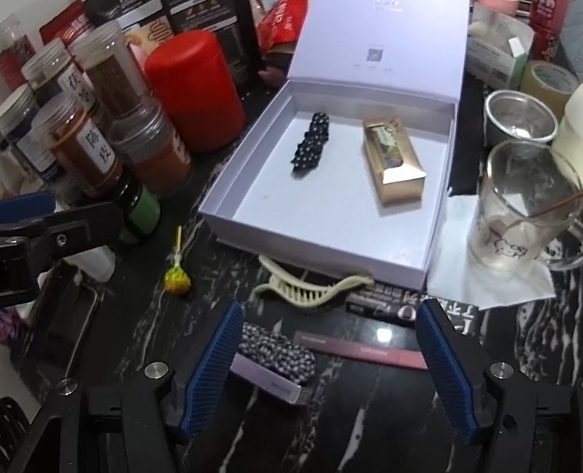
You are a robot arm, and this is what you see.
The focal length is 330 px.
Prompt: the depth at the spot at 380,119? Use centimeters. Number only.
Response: 35.3

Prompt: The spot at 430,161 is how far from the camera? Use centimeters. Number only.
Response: 35.3

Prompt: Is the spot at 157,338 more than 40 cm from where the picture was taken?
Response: No

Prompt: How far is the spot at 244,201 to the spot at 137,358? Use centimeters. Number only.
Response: 21.7

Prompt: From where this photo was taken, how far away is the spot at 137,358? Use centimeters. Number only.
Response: 31.4

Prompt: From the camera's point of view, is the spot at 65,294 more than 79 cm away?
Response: No

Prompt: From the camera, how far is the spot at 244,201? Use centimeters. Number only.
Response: 38.1

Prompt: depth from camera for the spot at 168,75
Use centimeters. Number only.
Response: 33.5

